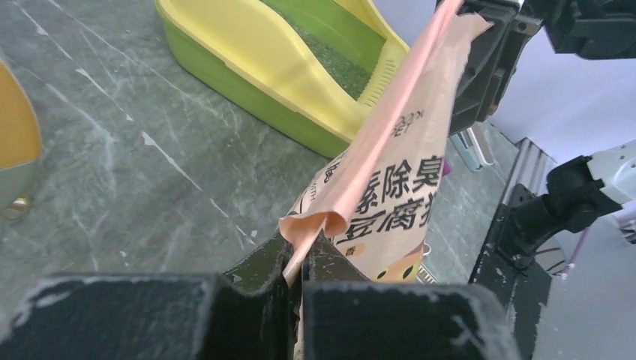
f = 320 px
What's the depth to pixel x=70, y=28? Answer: Approx. 40.8cm
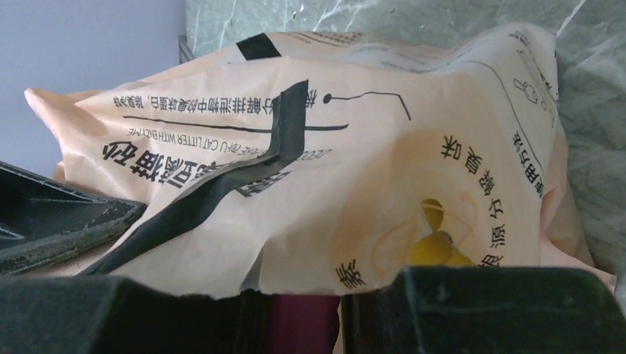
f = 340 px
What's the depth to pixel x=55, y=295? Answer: Approx. 3.4cm
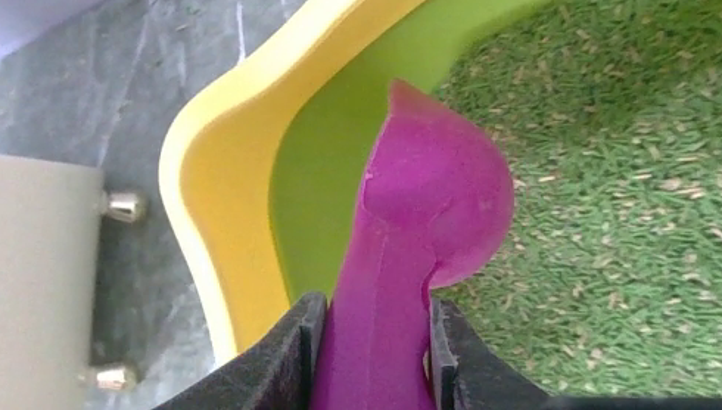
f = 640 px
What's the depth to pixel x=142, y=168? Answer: Approx. 49.0cm
